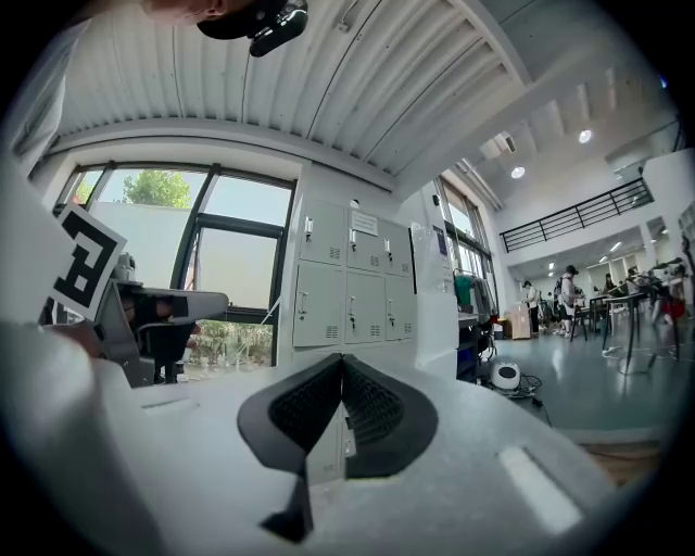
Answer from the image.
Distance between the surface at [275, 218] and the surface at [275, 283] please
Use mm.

688 millimetres

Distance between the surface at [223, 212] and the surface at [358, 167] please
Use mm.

1550 millimetres

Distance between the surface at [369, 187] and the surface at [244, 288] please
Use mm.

1786 millimetres

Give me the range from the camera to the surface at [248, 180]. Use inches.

60.4 inches

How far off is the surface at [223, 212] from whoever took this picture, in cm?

135.8 centimetres

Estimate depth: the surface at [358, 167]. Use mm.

1701 millimetres

